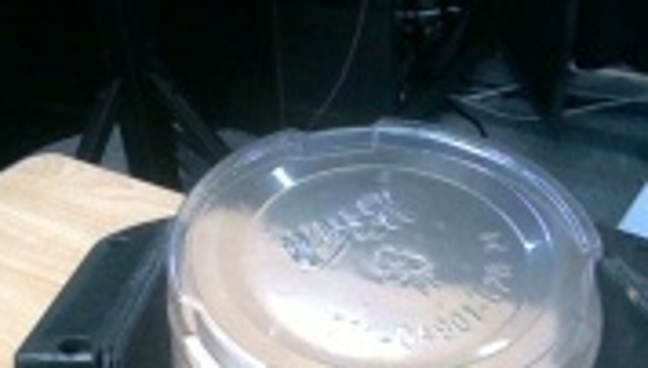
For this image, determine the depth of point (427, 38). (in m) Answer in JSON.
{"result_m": 1.92}

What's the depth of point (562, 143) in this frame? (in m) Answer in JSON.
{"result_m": 1.89}

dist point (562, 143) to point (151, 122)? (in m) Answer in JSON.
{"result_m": 0.95}

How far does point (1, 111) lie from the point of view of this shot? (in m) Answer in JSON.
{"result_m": 1.34}

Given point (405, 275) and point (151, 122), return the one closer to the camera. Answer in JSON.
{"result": "point (405, 275)"}

